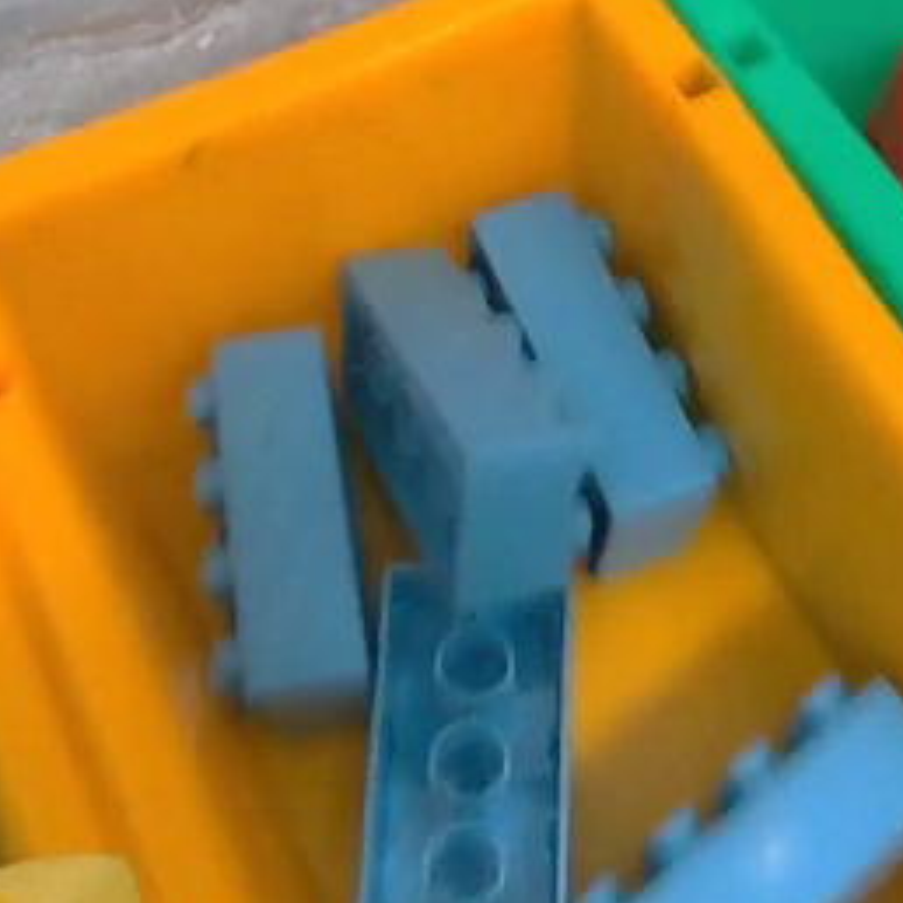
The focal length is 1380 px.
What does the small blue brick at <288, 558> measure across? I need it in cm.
2.1 cm.
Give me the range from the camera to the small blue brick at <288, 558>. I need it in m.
0.220 m.
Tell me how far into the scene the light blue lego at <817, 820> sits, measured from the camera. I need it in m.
0.203 m.
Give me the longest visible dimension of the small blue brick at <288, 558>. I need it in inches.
2.6 in.
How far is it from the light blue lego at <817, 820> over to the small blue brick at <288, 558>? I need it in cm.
9.1 cm.
